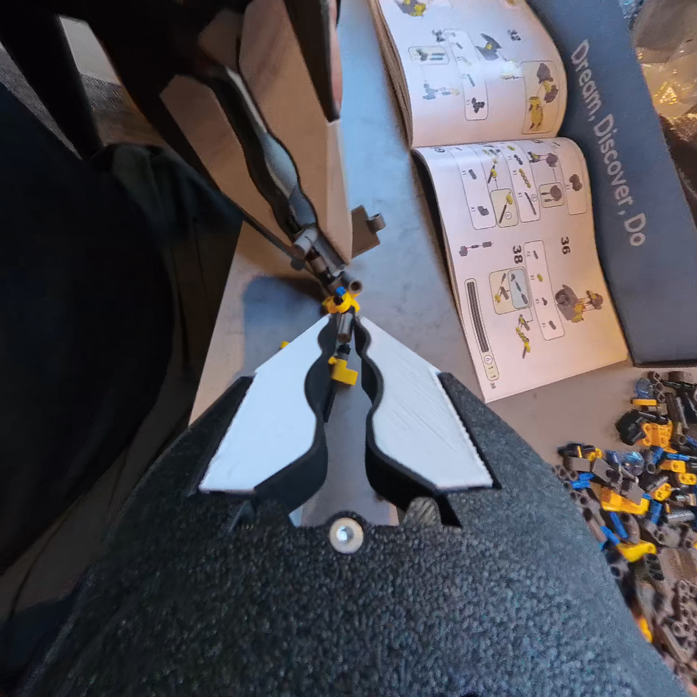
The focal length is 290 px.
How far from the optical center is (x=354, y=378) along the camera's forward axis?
0.17 metres

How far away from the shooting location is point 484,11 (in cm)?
22.2

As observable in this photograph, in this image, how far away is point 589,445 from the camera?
0.20m

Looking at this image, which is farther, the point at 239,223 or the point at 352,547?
the point at 239,223

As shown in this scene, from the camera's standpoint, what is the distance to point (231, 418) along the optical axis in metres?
0.08

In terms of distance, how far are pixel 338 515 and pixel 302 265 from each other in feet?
0.47

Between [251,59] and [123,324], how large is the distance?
0.573 feet

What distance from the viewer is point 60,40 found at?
0.26 meters

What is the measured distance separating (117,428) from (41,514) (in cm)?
5.8

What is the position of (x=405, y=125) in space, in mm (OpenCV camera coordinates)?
(41, -160, 209)

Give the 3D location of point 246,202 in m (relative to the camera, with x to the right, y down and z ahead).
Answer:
(-0.051, -0.073, 0.146)

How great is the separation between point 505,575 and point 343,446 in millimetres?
128

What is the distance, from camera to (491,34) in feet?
0.70

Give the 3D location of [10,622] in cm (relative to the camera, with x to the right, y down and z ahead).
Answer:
(-22.4, 18.1, 19.3)

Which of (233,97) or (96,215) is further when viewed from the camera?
(96,215)

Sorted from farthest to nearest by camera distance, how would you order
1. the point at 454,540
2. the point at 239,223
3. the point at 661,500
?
the point at 239,223, the point at 661,500, the point at 454,540

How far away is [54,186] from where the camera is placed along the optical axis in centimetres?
16.9

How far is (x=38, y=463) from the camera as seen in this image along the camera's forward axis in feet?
0.52

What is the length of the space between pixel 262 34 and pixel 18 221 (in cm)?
14.6

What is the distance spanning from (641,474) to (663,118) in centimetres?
23.2

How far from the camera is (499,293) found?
0.20m

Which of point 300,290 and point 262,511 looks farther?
point 300,290

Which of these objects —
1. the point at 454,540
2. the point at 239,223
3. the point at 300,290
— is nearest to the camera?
the point at 454,540
